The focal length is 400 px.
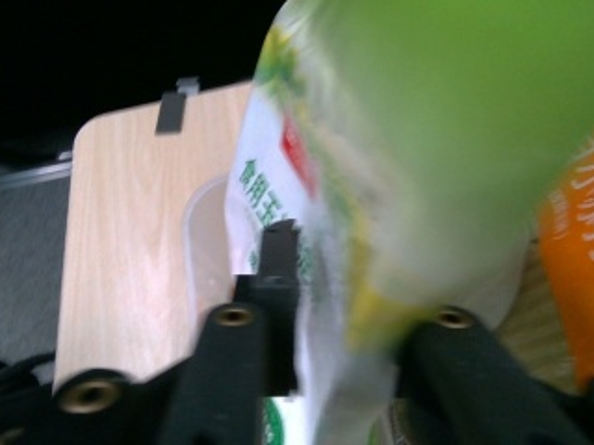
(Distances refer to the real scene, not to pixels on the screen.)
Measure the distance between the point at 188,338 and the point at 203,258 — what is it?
8.5 cm

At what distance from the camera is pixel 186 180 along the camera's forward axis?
12.08 inches

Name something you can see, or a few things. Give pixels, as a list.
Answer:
- green bag (405, 167)

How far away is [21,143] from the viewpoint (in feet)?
3.508

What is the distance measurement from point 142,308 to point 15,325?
2.932 ft

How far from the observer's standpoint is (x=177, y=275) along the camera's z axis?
272 mm

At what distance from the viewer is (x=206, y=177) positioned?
0.307 m

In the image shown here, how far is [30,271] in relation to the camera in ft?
3.235

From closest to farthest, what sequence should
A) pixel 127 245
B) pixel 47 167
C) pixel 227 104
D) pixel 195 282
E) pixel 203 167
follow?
pixel 195 282 < pixel 127 245 < pixel 203 167 < pixel 227 104 < pixel 47 167

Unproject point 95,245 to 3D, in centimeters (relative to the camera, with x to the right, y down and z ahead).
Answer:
(-14.7, 1.7, 28.7)

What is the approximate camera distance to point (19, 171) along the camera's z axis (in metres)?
1.128

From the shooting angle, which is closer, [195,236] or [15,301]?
[195,236]

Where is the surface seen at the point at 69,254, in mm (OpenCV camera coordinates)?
(-165, 24, 284)

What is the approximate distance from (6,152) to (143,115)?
1.012 m

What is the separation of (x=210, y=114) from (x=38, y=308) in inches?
34.41

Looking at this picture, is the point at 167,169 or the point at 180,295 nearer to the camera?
the point at 180,295

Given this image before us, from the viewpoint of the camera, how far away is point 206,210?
0.195m

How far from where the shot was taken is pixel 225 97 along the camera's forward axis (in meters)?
0.344
